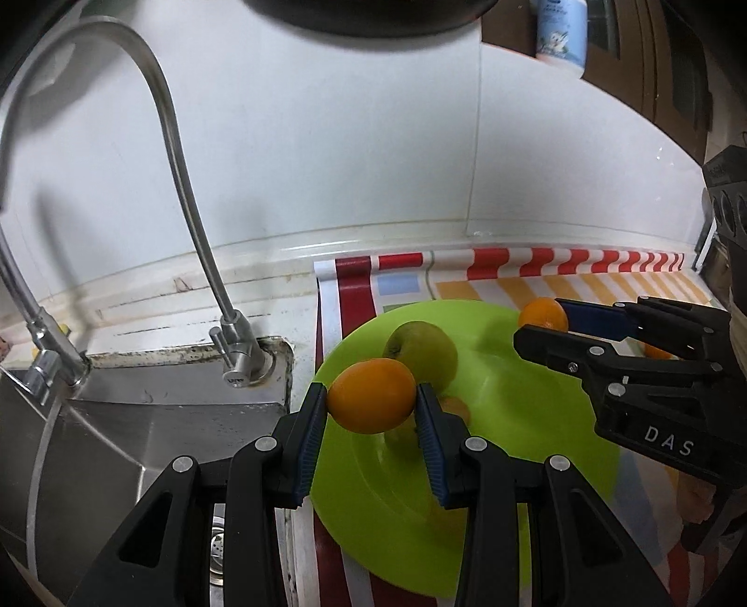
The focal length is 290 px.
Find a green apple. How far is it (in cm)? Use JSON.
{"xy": [423, 351], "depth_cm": 16.6}
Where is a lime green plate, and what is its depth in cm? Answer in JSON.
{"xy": [514, 420], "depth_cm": 17.2}
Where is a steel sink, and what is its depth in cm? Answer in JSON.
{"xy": [140, 420], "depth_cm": 19.3}
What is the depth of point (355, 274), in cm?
27.1
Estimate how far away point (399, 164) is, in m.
0.23
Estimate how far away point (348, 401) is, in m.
0.11
